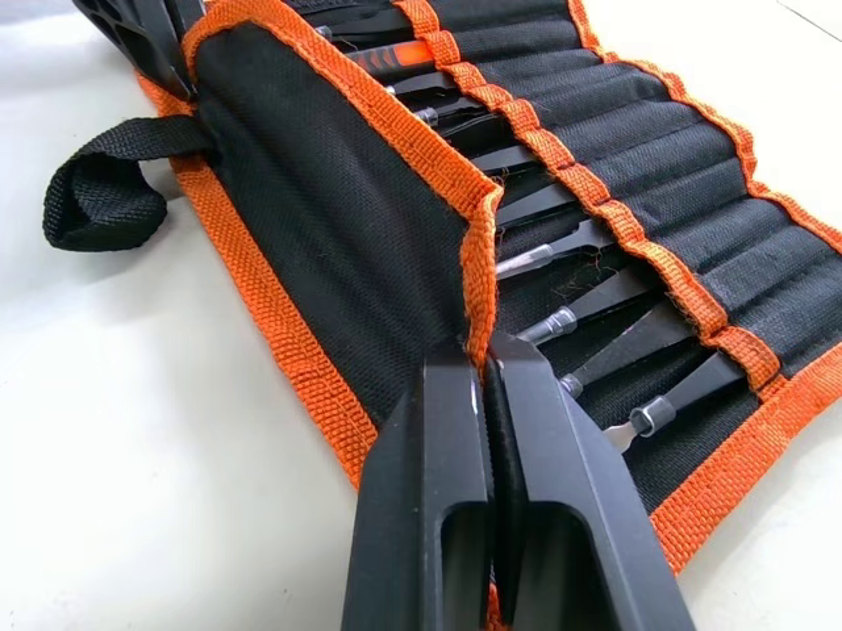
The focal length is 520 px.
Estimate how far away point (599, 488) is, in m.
0.060
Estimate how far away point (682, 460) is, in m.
0.106
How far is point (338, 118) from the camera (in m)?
0.132
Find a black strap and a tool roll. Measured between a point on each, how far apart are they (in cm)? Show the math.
Black strap: at (100, 204), depth ≈ 12.3 cm
Tool roll: at (351, 216), depth ≈ 12.3 cm
Difference in the image plane ≈ 6.0 cm
Depth difference = 12.3 − 12.3 = 0.0 cm
Total distance = √(difference in the image plane² + depth difference²) = √(6.0² + 0.0²) = 6.0 cm
